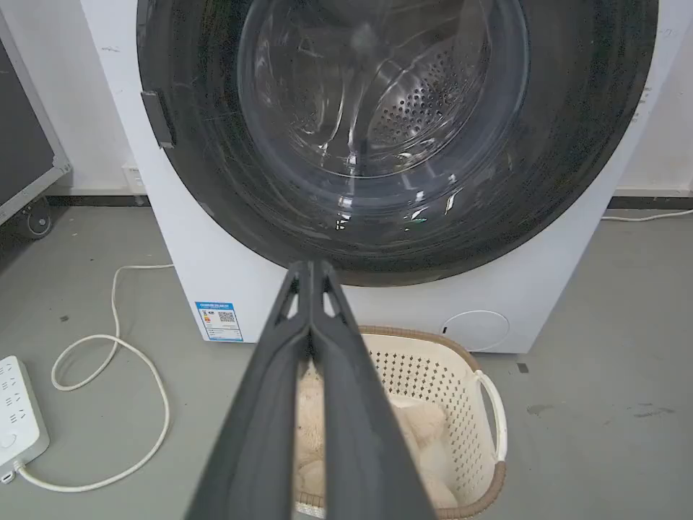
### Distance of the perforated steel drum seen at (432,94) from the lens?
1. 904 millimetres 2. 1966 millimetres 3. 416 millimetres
3

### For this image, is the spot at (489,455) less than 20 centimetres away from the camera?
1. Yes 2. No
2

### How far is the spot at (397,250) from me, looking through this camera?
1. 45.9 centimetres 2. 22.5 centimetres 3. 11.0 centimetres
1

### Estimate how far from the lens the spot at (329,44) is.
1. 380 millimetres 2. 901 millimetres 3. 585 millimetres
1

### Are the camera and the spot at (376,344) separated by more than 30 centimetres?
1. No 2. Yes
2

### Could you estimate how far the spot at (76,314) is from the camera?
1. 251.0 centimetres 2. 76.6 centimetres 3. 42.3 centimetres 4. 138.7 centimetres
2

